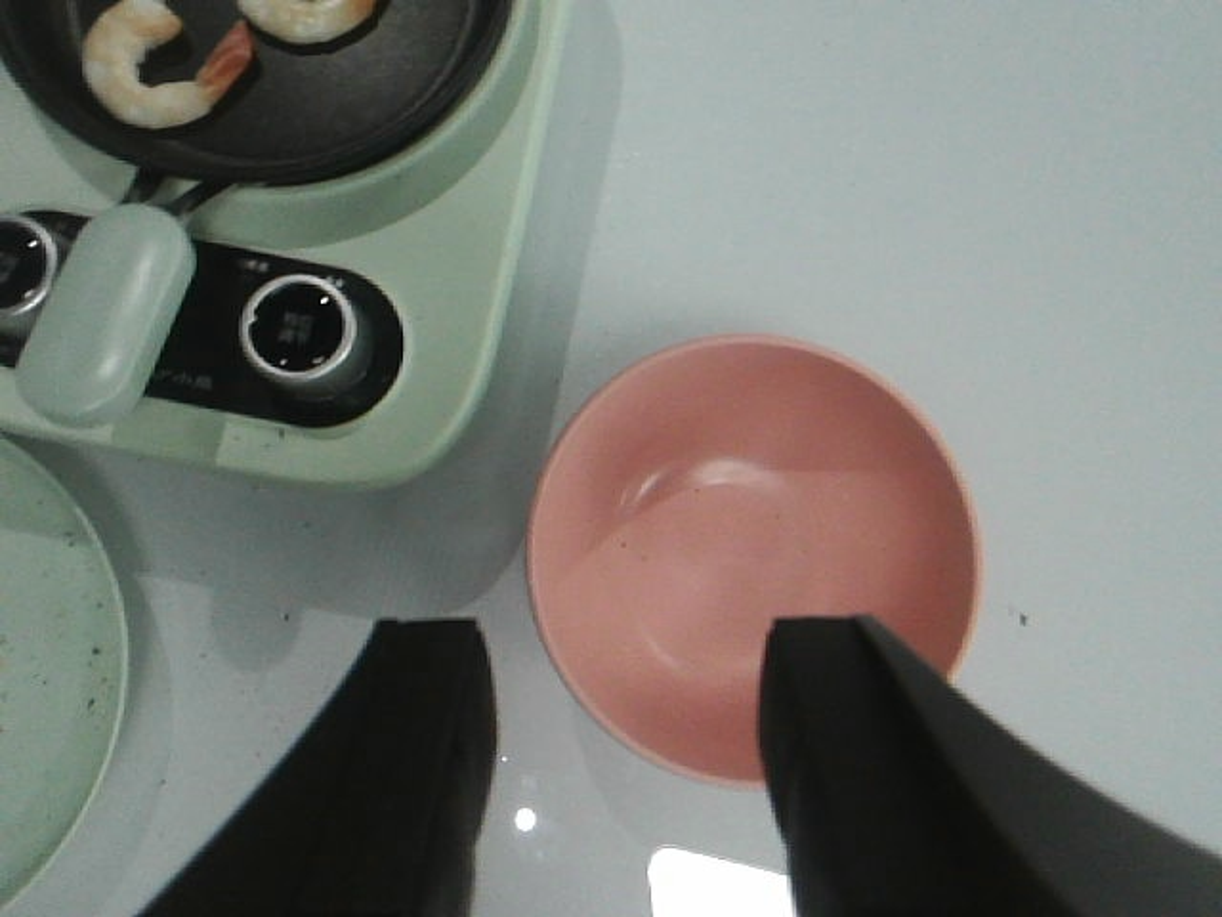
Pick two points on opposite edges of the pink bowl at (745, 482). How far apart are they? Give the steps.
Physical size ≈ 13.5 cm
Edge pixels: (552, 656), (935, 436)
Size in the image = √((935 − 552)² + (656 − 436)²) = 442 px
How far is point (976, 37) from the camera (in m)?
0.390
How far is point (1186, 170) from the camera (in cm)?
38.2
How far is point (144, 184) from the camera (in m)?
0.292
